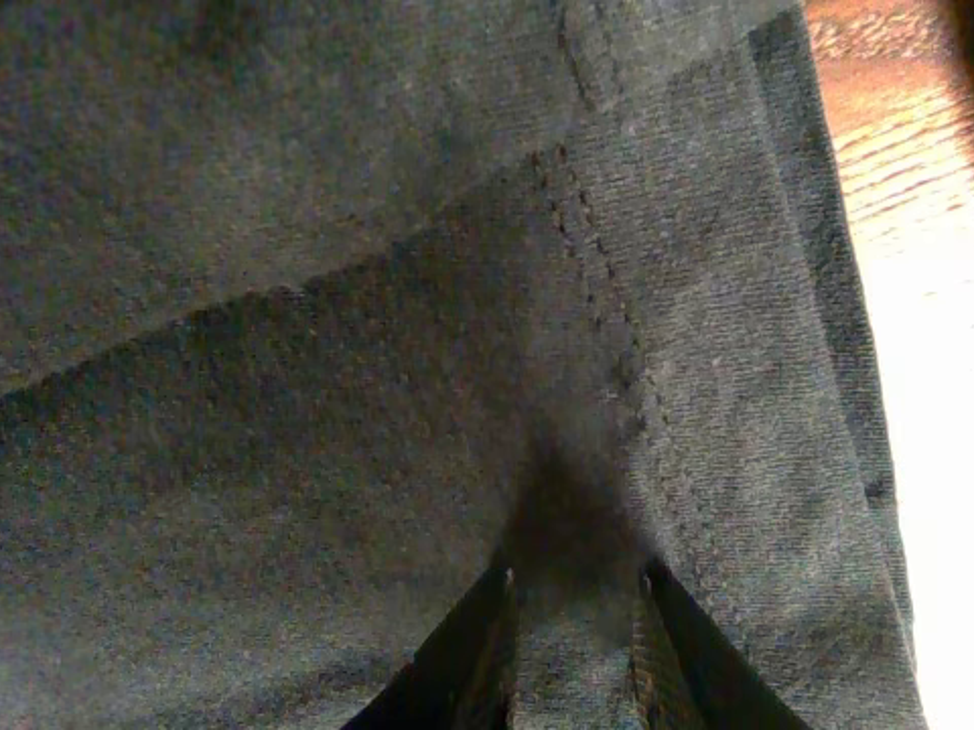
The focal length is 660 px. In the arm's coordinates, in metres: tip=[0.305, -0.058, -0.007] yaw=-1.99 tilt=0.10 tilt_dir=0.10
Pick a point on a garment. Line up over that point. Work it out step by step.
Garment: pixel (398, 305)
Spot straight below the gripper: (574, 591)
Offset right in the picture ≈ -0.024 m
Offset up in the picture ≈ 0.043 m
Picture right, in the arm's axes = (cos(yaw), sin(yaw)) = (cos(-1.99), sin(-1.99)) = (-0.407, -0.913)
Picture up, in the arm's axes = (-sin(yaw), cos(yaw)) = (0.913, -0.407)
Move = offset right · picture right + offset up · picture up = -0.024 · (-0.407, -0.913) + 0.043 · (0.913, -0.407) = (0.049, 0.004) m
New position = tip + move = (0.305, -0.058) + (0.049, 0.004) = (0.354, -0.054) m
Length of the move = √(0.049² + 0.004²) = 0.049 m
Lined up before the move (within 0.02 m)? 0.049 ≥ 0.02, so no
